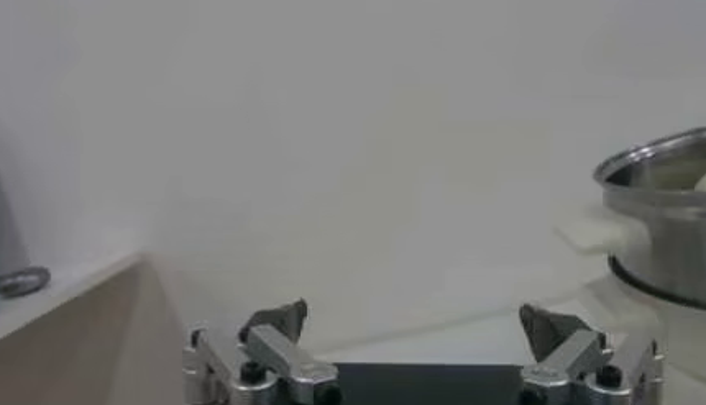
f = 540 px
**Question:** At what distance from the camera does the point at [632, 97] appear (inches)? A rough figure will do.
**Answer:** 26 inches

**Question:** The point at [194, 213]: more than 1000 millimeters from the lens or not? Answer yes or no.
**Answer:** No

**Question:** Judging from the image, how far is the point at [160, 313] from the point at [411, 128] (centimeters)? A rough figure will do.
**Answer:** 48 centimeters

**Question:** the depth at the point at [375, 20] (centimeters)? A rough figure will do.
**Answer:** 71 centimeters

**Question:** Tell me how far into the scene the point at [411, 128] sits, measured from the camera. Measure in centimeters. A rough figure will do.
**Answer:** 73 centimeters

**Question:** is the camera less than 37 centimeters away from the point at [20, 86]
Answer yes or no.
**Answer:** No

